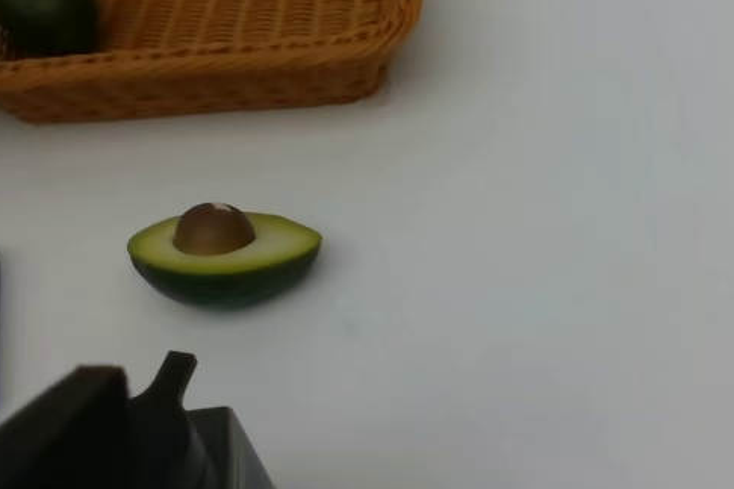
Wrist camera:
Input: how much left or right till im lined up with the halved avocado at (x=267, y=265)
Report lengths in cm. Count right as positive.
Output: -7.8
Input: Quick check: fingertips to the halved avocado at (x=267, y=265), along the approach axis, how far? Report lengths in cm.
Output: 28.5
